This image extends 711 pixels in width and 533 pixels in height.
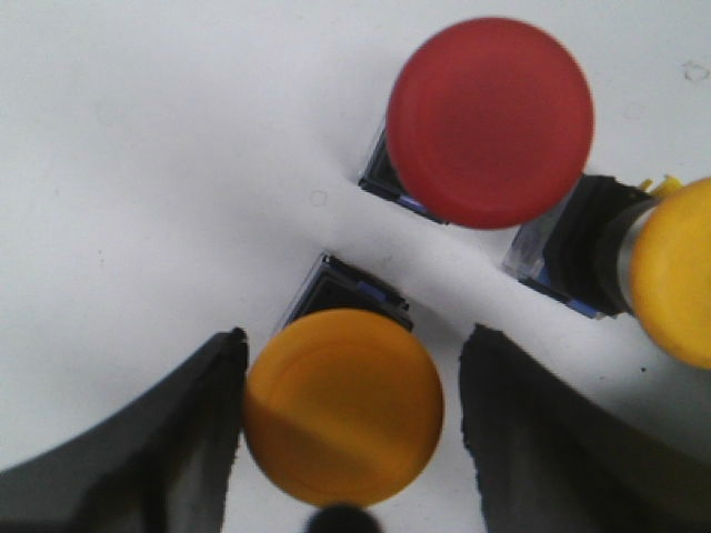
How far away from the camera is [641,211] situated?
0.12 m

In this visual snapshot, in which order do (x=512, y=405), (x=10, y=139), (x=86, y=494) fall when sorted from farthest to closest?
(x=10, y=139) > (x=512, y=405) > (x=86, y=494)

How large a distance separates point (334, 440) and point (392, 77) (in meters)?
0.11

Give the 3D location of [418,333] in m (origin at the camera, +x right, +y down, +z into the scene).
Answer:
(0.020, 0.030, 0.179)

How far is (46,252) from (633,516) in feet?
0.55

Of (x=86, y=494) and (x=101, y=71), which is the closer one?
(x=86, y=494)

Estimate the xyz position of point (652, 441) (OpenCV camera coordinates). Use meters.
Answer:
(0.042, 0.028, 0.077)

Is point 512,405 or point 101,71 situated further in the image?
point 101,71

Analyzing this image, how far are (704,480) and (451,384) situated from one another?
0.382 feet

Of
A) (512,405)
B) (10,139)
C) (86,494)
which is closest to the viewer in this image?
(86,494)

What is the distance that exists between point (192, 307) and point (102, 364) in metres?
0.03

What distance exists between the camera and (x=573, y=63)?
100mm

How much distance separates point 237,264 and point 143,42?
7.2 centimetres

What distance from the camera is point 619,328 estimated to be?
7.24 inches

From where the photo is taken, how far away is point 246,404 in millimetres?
103

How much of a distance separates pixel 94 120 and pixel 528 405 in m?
0.14

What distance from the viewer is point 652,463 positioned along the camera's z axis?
0.07m

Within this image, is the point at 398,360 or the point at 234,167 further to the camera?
the point at 234,167

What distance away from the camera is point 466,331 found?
7.09 inches

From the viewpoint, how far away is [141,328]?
6.79 inches

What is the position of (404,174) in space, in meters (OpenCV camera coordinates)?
(0.009, -0.012, 0.100)

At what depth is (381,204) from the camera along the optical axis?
174 mm

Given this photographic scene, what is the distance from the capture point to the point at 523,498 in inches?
3.63
